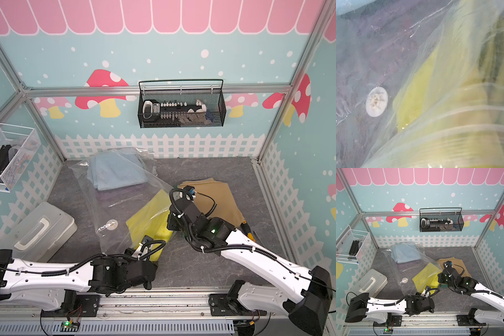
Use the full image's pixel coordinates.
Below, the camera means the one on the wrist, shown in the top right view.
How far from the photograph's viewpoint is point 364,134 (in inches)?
17.67

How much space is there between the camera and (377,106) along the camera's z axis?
44.3 centimetres

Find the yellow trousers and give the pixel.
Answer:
(492, 93)

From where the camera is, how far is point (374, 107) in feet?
1.474

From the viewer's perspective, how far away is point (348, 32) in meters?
0.561

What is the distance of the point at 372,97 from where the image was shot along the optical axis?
1.506 ft

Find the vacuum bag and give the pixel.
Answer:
[346, 73]

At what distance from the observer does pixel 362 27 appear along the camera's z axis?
20.91 inches
